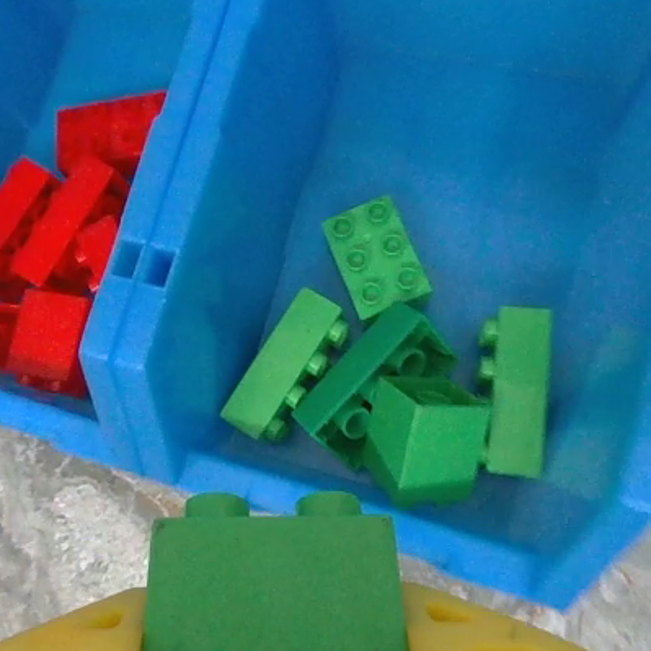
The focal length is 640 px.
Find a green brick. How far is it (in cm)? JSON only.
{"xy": [276, 648], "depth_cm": 7.5}
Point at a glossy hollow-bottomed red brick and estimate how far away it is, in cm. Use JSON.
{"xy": [20, 201], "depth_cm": 29.4}
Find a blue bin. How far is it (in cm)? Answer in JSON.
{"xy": [549, 134], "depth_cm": 28.3}
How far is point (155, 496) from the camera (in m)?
0.295
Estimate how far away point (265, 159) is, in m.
0.237
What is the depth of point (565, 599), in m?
0.197
